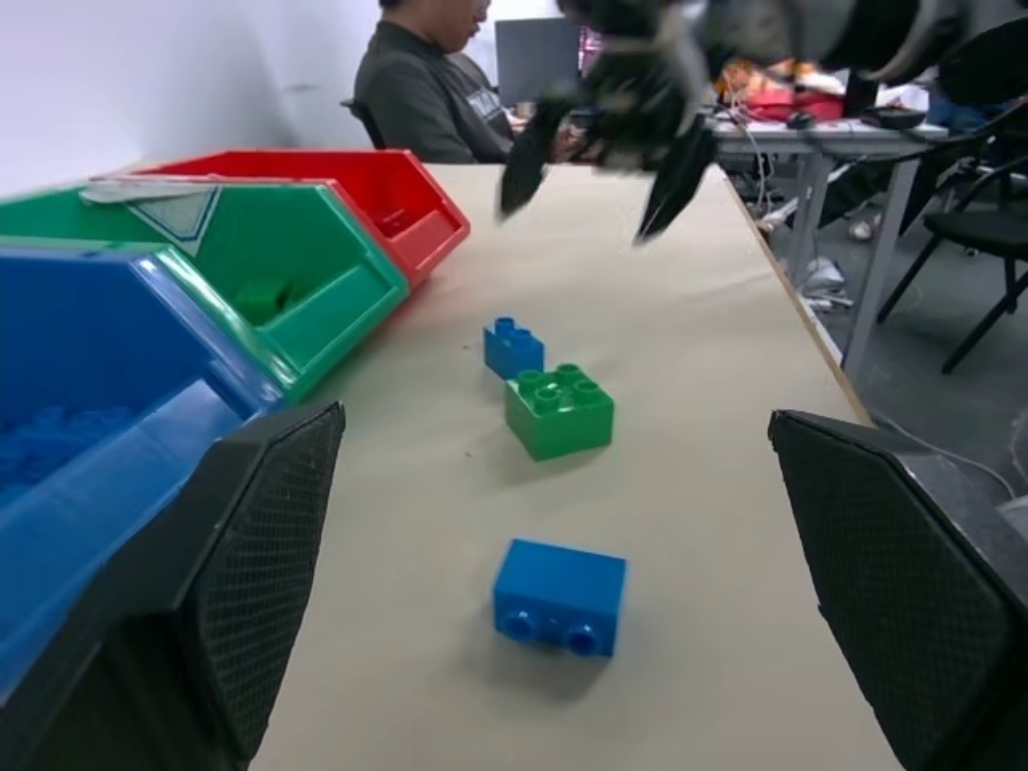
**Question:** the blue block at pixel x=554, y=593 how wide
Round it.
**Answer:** My estimate is 3 cm.

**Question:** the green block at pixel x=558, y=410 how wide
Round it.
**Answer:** My estimate is 4 cm.

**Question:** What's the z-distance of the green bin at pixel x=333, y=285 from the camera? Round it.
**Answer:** About 28 cm.

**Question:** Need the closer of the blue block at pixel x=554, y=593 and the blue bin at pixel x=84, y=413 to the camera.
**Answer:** It looks like the blue block is nearer.

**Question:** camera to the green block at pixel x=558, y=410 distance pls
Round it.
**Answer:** 23 cm, roughly.

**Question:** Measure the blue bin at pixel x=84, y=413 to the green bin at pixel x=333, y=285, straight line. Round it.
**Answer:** 11 cm or so.

